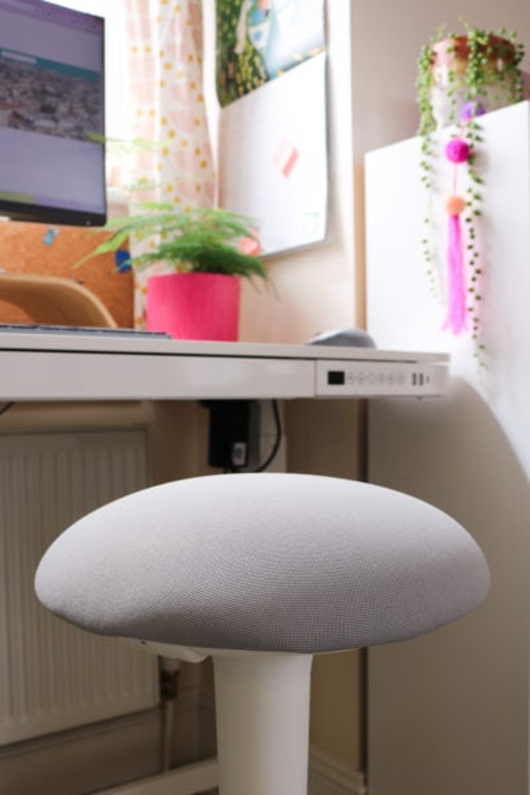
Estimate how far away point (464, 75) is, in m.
1.360
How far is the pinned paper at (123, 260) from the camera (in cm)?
172.8
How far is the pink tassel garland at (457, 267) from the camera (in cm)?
130.3
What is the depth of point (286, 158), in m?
1.638
